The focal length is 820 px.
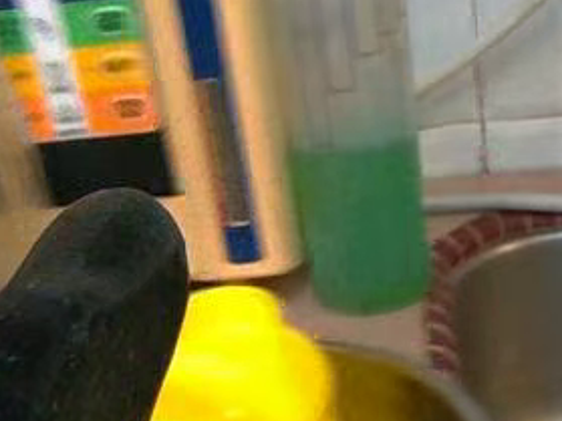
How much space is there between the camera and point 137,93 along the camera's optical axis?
36.6 centimetres

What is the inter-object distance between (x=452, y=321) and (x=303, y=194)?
95mm

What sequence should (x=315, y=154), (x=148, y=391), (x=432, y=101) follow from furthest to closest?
(x=432, y=101) > (x=315, y=154) > (x=148, y=391)

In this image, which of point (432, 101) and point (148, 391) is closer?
point (148, 391)

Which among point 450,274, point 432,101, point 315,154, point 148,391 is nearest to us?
point 148,391

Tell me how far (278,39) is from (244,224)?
0.287ft

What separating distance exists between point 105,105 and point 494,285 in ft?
0.746

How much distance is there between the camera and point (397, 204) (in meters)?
0.372

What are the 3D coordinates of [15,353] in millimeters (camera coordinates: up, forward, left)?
(-12, 70, 22)

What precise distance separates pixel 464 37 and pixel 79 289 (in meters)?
0.469

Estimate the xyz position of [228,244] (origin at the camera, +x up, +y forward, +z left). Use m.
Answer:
(-0.016, 0.387, 0.024)

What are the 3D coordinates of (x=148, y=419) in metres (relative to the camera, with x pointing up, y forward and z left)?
(-0.023, 0.092, 0.015)

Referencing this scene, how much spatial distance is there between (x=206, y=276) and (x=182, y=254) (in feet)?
0.974

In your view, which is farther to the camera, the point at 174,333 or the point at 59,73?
the point at 59,73

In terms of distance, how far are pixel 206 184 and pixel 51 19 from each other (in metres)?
0.096

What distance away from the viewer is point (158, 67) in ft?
1.184

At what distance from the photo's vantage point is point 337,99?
0.350 meters

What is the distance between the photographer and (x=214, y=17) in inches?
13.79

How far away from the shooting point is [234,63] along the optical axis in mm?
357

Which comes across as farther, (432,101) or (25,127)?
(432,101)

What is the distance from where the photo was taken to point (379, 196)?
0.367m

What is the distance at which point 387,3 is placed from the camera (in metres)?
0.343

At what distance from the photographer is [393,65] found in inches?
13.83
